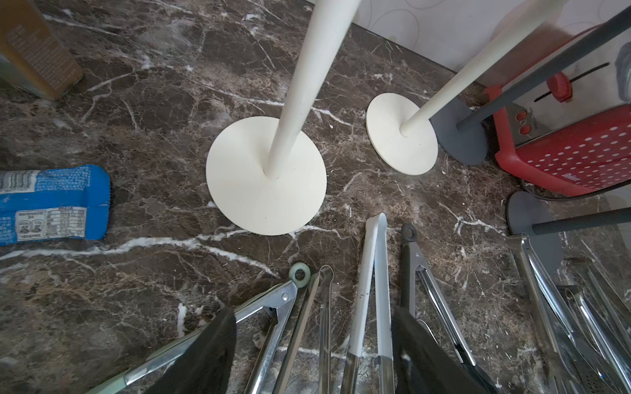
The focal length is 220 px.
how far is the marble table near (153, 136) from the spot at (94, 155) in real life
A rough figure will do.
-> 0.05 m
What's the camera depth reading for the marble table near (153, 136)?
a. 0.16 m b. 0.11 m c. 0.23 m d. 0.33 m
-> c
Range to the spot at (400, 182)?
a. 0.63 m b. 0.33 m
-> b
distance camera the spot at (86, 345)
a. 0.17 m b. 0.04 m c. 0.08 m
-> a
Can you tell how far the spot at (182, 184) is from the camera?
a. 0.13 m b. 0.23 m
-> b
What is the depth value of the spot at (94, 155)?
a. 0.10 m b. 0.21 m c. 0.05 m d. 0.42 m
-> b
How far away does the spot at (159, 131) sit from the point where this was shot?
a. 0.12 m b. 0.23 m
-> b
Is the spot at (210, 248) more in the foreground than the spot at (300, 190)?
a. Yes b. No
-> a
